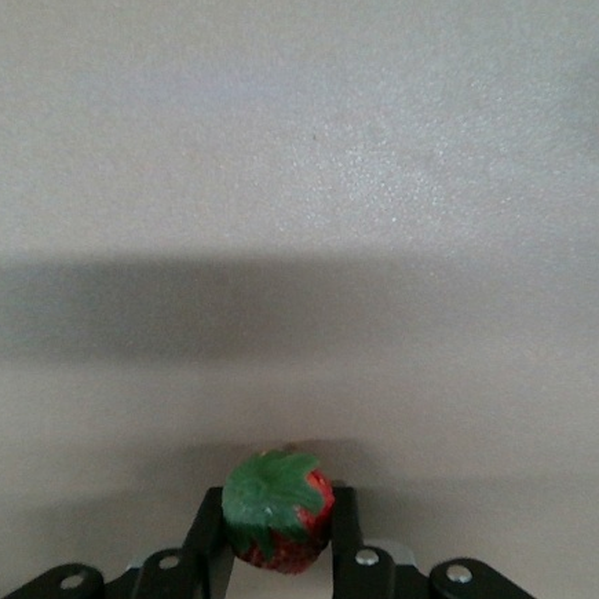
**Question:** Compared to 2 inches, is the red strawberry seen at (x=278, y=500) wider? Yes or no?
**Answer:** no

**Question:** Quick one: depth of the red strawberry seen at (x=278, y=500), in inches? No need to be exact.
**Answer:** 5 inches

